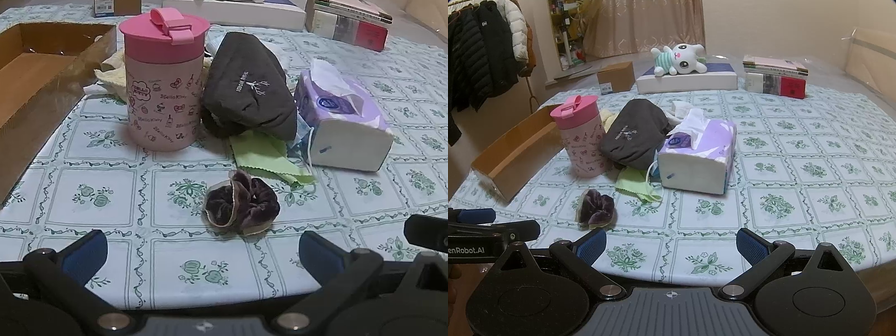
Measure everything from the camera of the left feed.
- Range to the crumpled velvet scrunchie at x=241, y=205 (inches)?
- ~9.8 inches
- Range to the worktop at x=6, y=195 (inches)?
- ~10.2 inches
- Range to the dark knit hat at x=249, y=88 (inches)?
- ~12.8 inches
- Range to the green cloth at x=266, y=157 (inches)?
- ~12.8 inches
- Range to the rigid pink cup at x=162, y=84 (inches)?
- ~11.3 inches
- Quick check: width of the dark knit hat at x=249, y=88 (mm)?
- ~94 millimetres
